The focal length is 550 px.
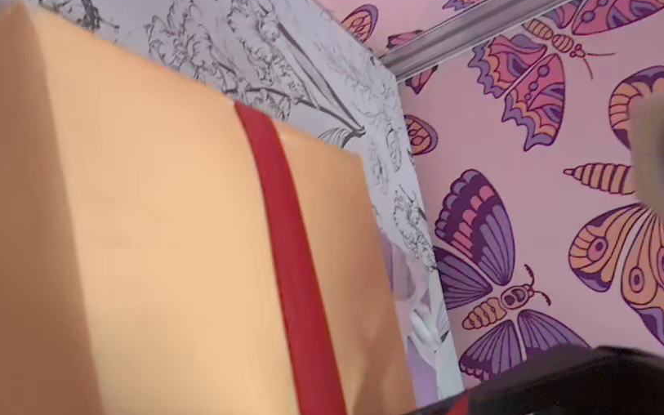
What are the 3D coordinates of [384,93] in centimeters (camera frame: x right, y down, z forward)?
(5.4, -13.1, 76.1)

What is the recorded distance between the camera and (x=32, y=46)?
0.10 m

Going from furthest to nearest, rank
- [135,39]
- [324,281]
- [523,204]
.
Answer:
1. [523,204]
2. [135,39]
3. [324,281]

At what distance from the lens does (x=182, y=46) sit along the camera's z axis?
1.243 ft

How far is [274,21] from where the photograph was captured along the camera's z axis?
0.52 metres

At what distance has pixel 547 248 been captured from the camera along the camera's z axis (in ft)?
2.47

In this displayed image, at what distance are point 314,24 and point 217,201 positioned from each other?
0.51 metres

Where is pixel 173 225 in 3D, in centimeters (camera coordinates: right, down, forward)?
(-3.4, 0.3, 11.2)

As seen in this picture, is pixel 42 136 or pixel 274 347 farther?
pixel 274 347

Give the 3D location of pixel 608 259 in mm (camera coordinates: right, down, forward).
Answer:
(301, 62, 724)

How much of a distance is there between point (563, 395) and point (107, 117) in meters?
0.15

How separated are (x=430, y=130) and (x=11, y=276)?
78.2 cm

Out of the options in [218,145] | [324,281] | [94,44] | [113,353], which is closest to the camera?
[113,353]

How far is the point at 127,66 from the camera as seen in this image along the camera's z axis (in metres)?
0.12

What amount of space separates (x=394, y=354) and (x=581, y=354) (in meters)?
0.05

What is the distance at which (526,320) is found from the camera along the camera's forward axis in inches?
29.46

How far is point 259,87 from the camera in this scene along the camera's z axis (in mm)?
461

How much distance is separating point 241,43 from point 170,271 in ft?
1.23

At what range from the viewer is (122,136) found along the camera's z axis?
0.11 metres

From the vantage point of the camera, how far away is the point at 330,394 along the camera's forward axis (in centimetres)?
14.1

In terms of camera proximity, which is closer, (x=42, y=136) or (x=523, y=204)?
(x=42, y=136)

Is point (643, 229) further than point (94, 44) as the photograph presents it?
Yes

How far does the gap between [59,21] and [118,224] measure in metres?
0.04
